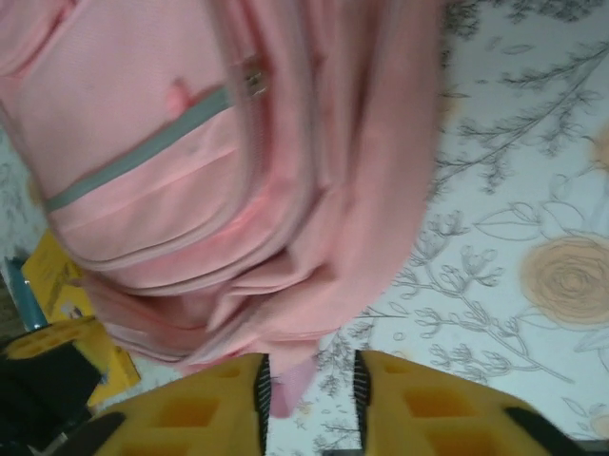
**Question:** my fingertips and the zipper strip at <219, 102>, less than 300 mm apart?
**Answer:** yep

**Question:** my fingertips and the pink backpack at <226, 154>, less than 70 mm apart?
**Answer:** nope

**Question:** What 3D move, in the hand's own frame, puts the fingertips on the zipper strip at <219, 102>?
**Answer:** 39 mm to the left, then 53 mm up, then 103 mm forward

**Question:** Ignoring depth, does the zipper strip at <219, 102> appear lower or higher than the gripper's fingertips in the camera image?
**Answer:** higher

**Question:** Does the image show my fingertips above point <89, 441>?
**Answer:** yep

